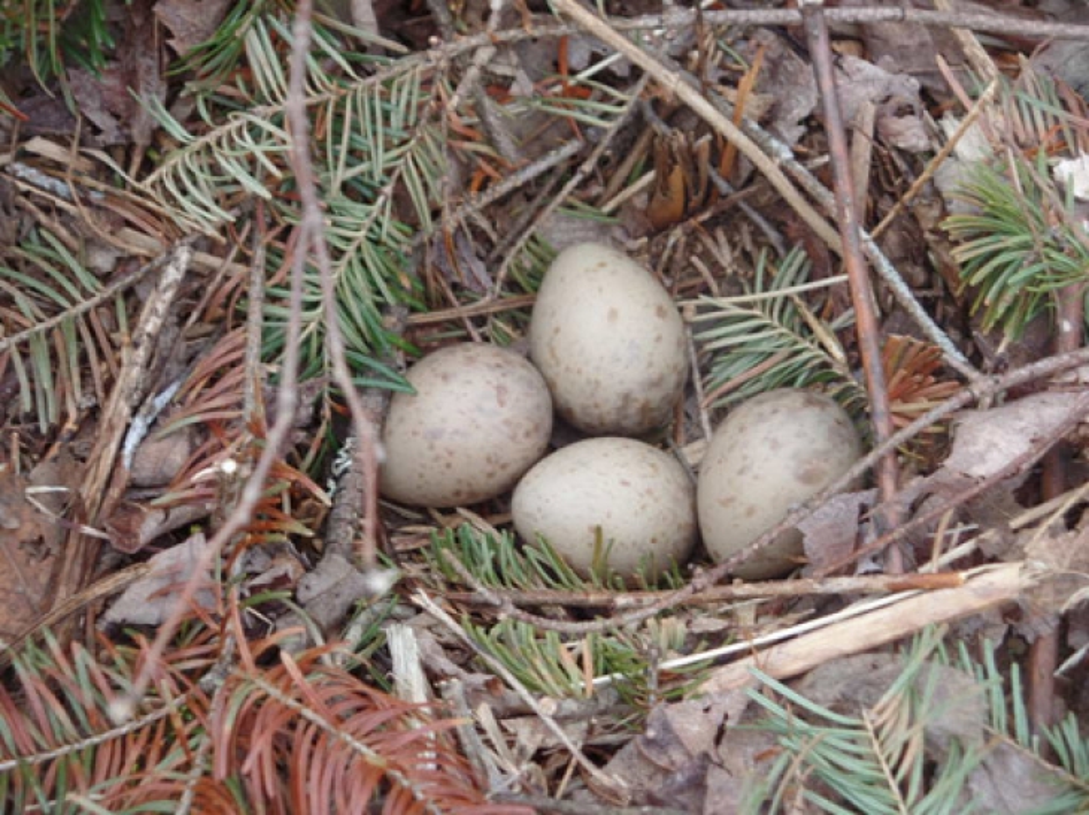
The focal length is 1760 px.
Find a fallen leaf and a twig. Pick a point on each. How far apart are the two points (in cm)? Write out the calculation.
Fallen leaf: pixel (161, 587), depth ≈ 30.1 cm
Twig: pixel (703, 596), depth ≈ 31.1 cm
Difference across the image ≈ 9.4 cm
Depth difference = 31.1 - 30.1 = 1.0 cm
Total distance = sqrt(difference across the image^2 + depth difference^2) = sqrt(9.4^2 + 1.0^2) = 9.5 cm
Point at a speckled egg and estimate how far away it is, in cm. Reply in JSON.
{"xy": [607, 342], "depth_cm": 36.3}
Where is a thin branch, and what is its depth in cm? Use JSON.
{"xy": [521, 693], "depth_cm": 29.8}
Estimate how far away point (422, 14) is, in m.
0.364
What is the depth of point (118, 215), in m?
0.340
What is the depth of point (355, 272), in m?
0.345
